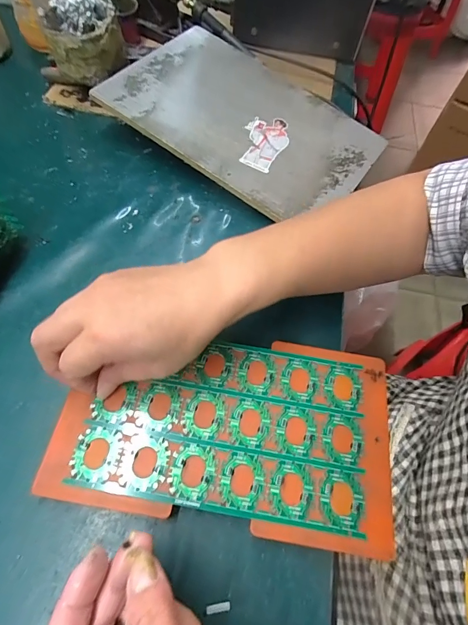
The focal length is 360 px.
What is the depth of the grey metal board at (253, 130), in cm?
42.5
